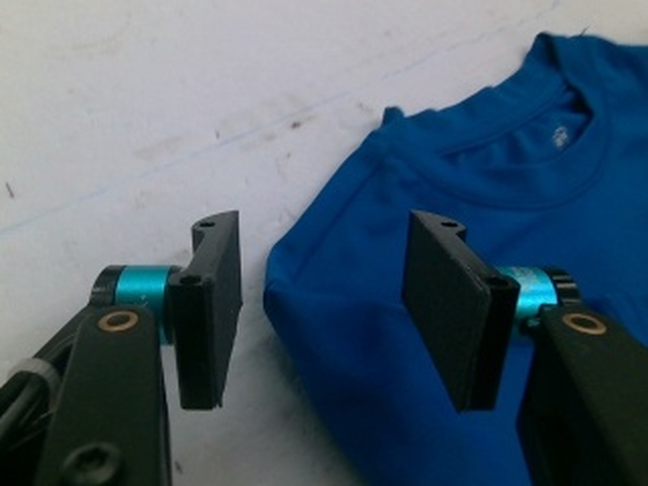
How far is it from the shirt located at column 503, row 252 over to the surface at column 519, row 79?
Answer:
0.106 metres
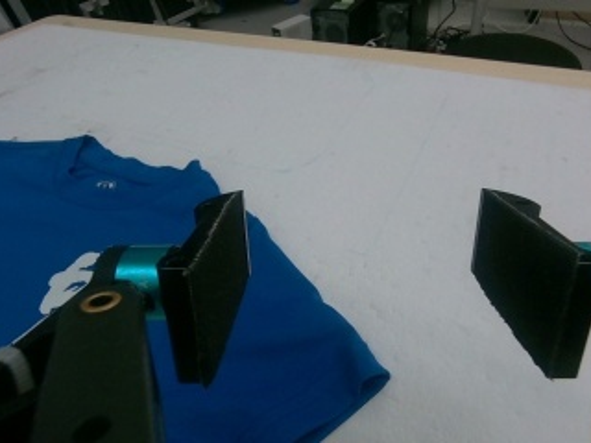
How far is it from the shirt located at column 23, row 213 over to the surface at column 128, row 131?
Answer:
0.116 metres
